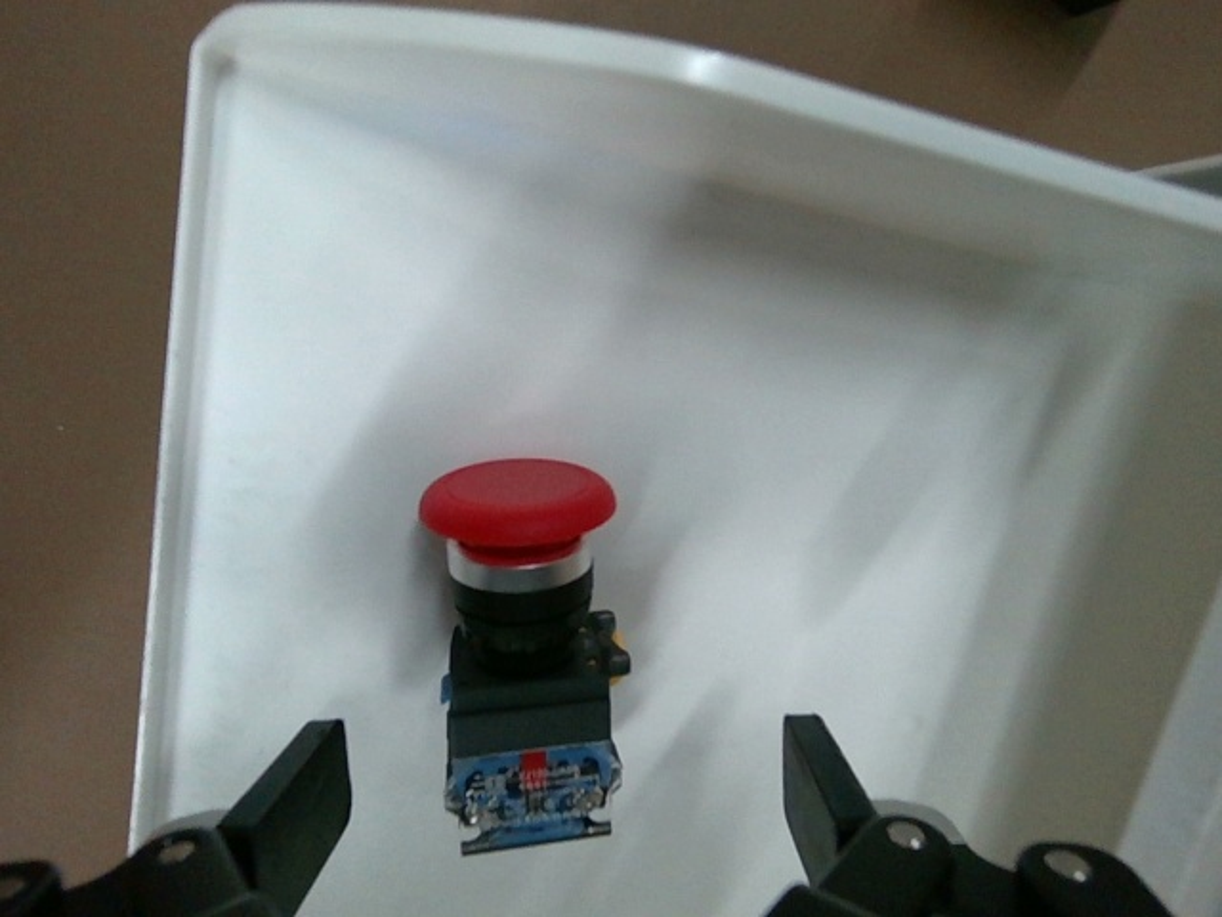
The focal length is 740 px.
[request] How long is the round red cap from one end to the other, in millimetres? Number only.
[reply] 40
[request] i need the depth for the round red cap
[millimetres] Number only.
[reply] 149
